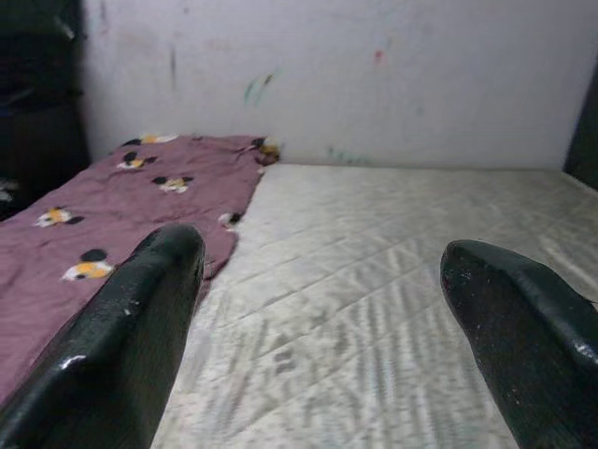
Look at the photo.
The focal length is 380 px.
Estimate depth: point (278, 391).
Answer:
~53.3 cm.
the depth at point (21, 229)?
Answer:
~92.4 cm.
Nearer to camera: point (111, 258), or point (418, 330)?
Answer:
Point (418, 330).
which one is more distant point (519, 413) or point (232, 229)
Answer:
Point (232, 229).
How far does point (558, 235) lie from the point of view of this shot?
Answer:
~92.9 cm.
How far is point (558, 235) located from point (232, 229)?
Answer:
~79.9 cm.
